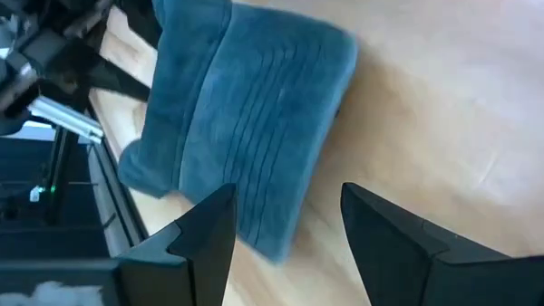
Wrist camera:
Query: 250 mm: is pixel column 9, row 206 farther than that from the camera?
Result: yes
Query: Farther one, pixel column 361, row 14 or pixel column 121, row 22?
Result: pixel column 121, row 22
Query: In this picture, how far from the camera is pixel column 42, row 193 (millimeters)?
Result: 544
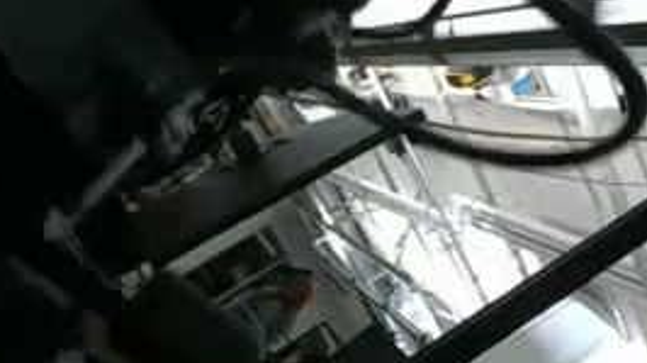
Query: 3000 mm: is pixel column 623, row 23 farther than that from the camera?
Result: no
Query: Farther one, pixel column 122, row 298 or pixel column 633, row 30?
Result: pixel column 633, row 30
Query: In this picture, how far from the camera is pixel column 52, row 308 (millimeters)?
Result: 212
